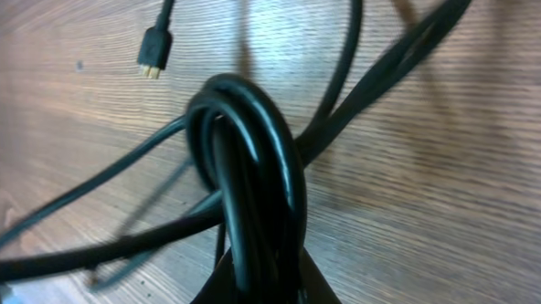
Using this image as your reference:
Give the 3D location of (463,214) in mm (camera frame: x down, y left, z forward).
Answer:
(26, -81, 123)

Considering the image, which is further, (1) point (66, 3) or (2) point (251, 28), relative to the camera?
(1) point (66, 3)

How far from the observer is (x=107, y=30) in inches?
10.48

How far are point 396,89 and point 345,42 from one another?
3.3 cm

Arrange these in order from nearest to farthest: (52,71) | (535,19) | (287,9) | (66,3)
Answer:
1. (535,19)
2. (287,9)
3. (66,3)
4. (52,71)

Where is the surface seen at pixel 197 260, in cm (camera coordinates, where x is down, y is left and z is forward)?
(8.5, 5.7, 23.3)

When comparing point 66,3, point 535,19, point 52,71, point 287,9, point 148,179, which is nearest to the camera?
point 535,19

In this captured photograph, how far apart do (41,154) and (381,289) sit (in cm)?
46.0

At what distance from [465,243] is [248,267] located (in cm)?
10.3

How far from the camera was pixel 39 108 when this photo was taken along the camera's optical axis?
1.277 ft

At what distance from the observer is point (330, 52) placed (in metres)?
0.15

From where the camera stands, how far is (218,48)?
19.0cm

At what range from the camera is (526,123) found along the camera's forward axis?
0.11 m

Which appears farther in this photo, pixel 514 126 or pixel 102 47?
pixel 102 47

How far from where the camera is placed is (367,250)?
15.0 cm

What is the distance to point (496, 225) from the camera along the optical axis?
11.7 cm

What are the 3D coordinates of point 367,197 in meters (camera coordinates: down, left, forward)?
(0.022, -0.048, 0.146)

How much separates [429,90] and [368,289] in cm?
10.2

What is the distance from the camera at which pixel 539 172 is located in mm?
107

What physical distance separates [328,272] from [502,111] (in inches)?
4.44

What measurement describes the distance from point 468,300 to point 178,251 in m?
0.20

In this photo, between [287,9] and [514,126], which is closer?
[514,126]

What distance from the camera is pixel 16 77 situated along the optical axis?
1.400 ft
